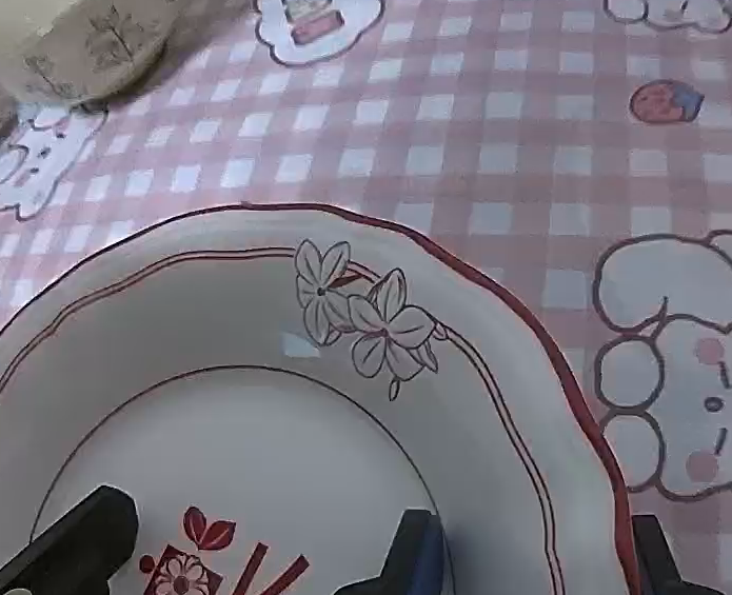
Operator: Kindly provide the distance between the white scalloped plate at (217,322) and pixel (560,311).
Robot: 9 cm
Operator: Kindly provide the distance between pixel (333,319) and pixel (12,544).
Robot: 11 cm
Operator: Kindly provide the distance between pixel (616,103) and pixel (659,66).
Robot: 3 cm
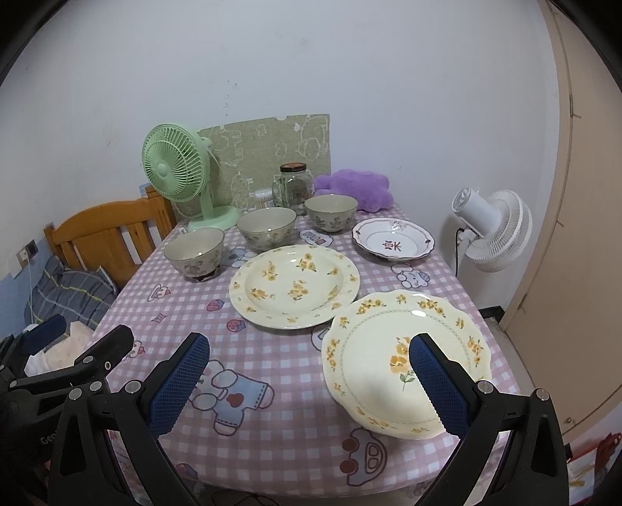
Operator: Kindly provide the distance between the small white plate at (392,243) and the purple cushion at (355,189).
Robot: 22 cm
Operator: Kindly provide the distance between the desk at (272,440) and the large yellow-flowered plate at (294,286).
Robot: 25 cm
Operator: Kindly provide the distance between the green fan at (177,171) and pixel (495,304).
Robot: 162 cm
